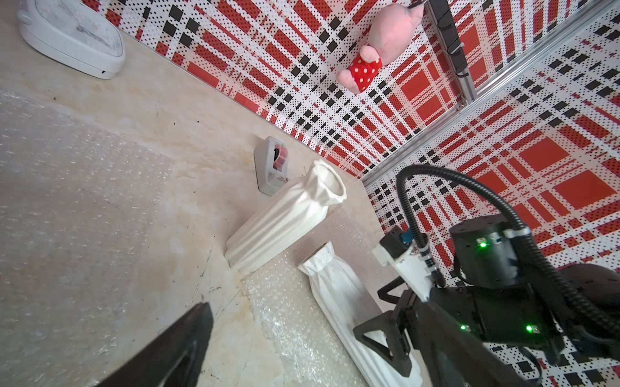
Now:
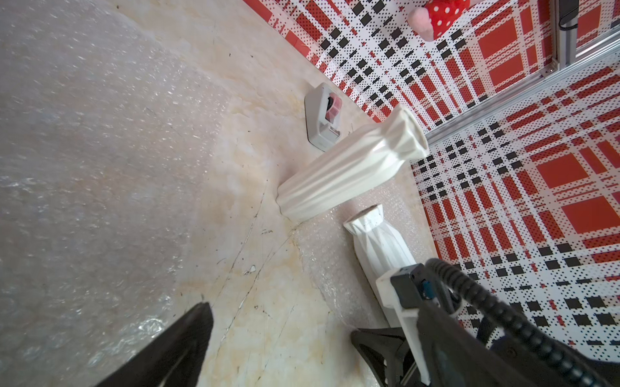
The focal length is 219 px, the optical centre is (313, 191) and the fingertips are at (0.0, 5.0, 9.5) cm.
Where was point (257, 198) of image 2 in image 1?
[204, 256]
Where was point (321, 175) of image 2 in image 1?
[260, 227]
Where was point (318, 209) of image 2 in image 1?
[265, 257]
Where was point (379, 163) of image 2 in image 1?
[305, 212]
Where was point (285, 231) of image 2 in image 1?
[235, 284]
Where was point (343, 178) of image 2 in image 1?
[278, 228]
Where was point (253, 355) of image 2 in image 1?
out of view
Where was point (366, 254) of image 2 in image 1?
[320, 294]
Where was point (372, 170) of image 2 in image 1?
[300, 219]
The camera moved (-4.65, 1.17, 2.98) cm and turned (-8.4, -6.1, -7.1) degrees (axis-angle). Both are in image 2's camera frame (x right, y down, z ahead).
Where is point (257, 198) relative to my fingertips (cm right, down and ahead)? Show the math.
In image 1: (204, 256)
Lens distortion: small
Corrected for the turn = (204, 256) rotated by (8.4, 6.1, 7.1) degrees = (229, 209)
Shift in x = 229 - 257 = -28 px
Pixels from centre = 229 - 313 = -84 px
Depth = (focal length * move right - pixels from centre * move ahead) / shift = (219 * (-4.65) - (-84) * 2.98) / (-28) = (-1018.35 - (-250.32)) / (-28) = -768.03 / (-28) = 27.4 cm
Right of the camera = (x - centre x) * depth / focal length = (257 - 313) * 27.4 / 219 = -7.0 cm
Down from the camera = (y - centre y) * depth / focal length = (198 - 191) * 27.4 / 219 = 0.9 cm
Offset = (right, down, depth) - fingertips = (-7.0, 0.9, 27.4) - (0.0, 5.0, 9.5) = (-7.0, -4.1, 17.9) cm
Is that point where the fingertips would close? no
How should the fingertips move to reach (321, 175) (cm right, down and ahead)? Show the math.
In image 1: (260, 227)
Lens distortion: small
Corrected for the turn = (260, 227) rotated by (8.4, 6.1, 7.1) degrees = (283, 189)
Shift in x = 283 - 321 = -38 px
Pixels from centre = 283 - 313 = -30 px
Depth = (focal length * move right - pixels from centre * move ahead) / shift = (219 * (-4.65) - (-30) * 2.98) / (-38) = (-1018.35 - (-89.4)) / (-38) = -928.95 / (-38) = 24.4 cm
Right of the camera: about 0.9 cm
Down from the camera: about -1.6 cm
Offset = (right, down, depth) - fingertips = (0.9, -1.6, 24.4) - (0.0, 5.0, 9.5) = (0.9, -6.6, 14.9) cm
Is that point where the fingertips would close? no
